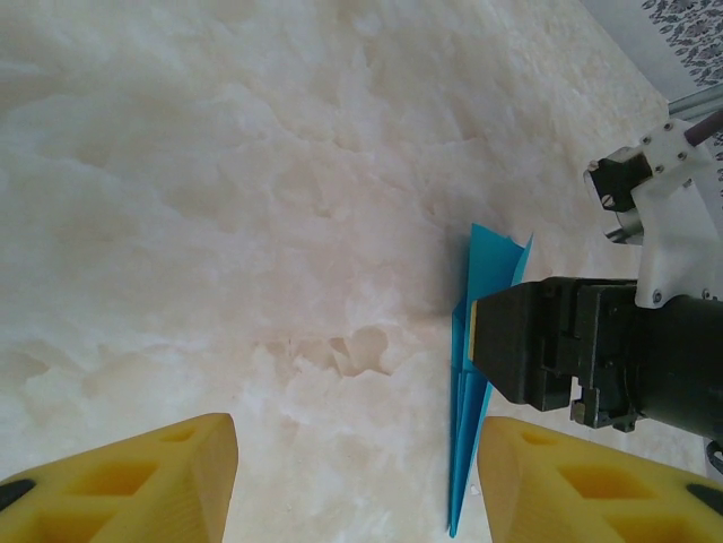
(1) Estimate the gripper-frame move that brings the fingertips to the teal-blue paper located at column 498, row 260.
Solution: 9.9 cm right, 5.6 cm down, 21.7 cm forward
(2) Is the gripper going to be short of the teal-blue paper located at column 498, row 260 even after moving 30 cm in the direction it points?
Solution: No
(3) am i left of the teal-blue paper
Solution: Yes
